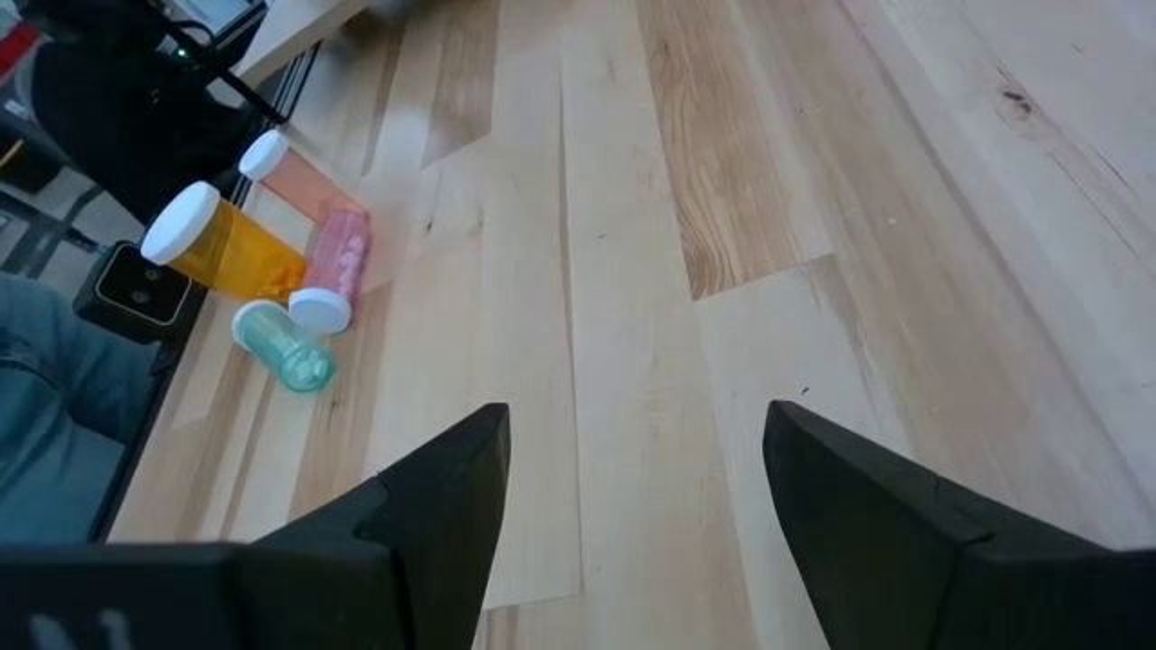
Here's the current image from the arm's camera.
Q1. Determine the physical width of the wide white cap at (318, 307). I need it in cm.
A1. Something like 2.7 cm.

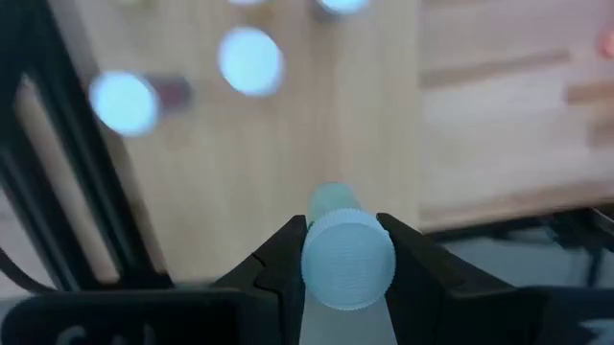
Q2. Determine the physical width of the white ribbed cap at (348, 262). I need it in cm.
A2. Something like 2.4 cm.

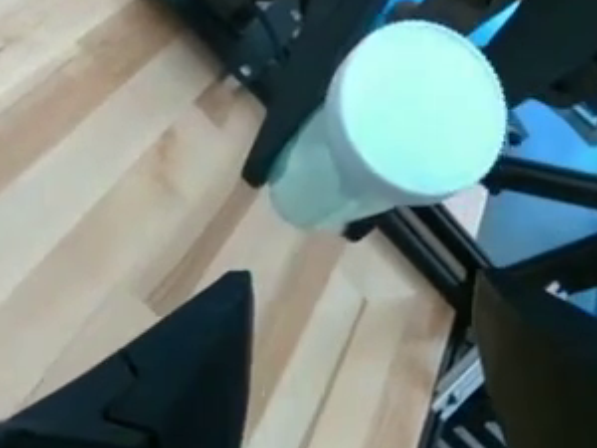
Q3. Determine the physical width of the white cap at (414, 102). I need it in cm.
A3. Something like 2.5 cm.

